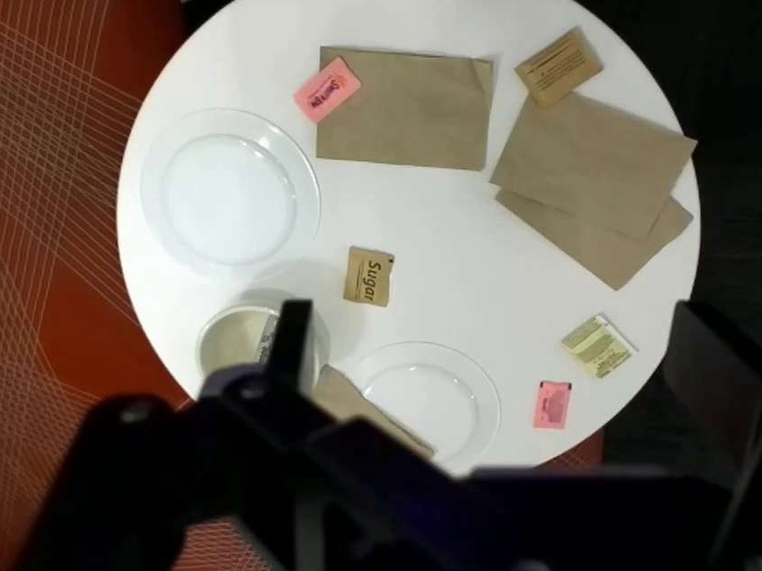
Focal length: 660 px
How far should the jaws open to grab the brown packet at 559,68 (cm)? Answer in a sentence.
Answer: The width of the brown packet at 559,68 is 4.7 cm.
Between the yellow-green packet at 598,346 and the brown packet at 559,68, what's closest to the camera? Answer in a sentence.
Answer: The yellow-green packet at 598,346 and the brown packet at 559,68 differ in depth, and the closer of them is the brown packet.
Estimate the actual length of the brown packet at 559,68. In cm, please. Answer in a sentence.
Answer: The length of the brown packet at 559,68 is about 6.7 cm.
